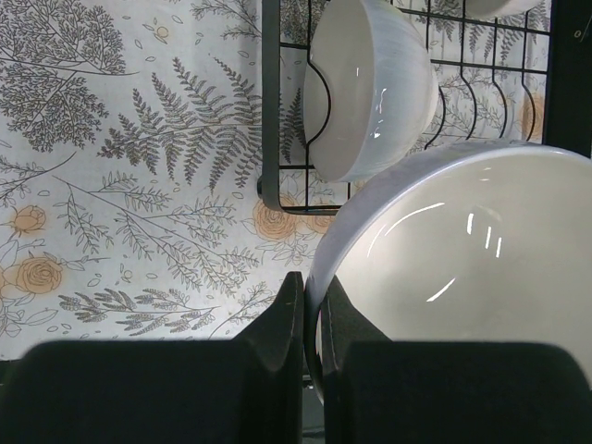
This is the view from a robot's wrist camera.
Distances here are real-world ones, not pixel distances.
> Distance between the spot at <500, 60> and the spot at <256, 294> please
Approximately 32.3cm
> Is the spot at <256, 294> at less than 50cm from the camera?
Yep
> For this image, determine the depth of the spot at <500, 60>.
Approximately 37.6cm
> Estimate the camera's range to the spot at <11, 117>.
Approximately 27.5cm
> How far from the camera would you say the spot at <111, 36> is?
Approximately 28.5cm
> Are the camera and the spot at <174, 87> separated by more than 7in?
Yep
